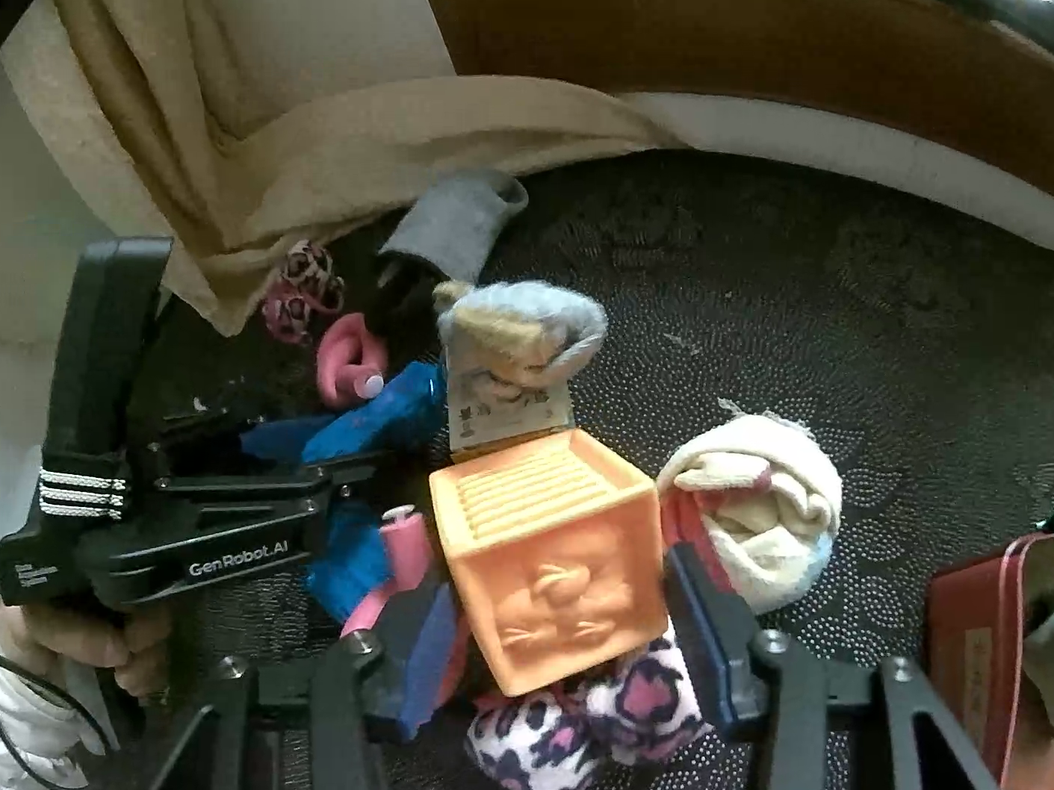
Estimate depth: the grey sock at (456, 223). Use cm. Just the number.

21.7

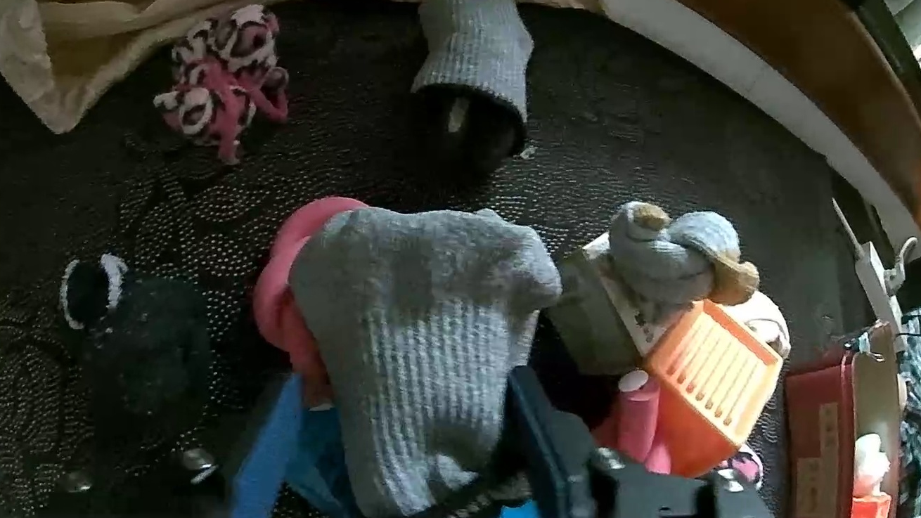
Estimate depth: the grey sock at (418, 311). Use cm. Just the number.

10.0

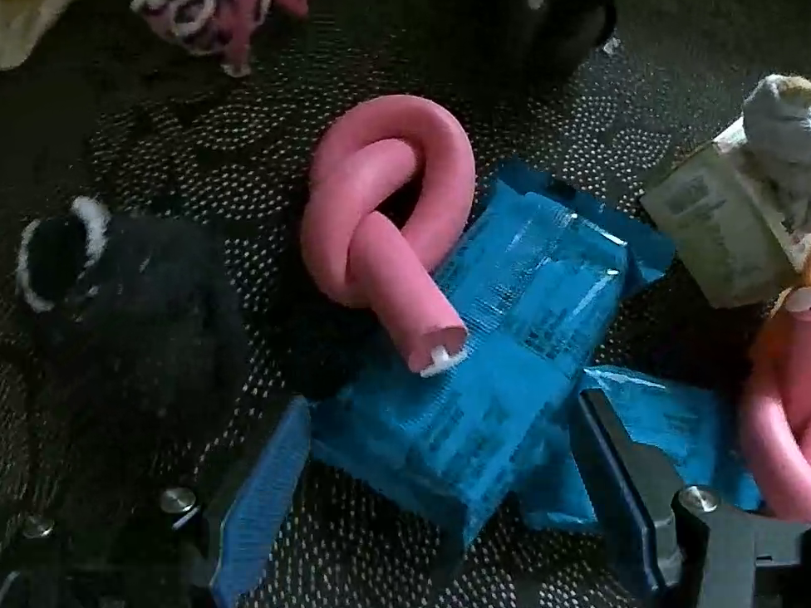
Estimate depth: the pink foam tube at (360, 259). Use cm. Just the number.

11.8

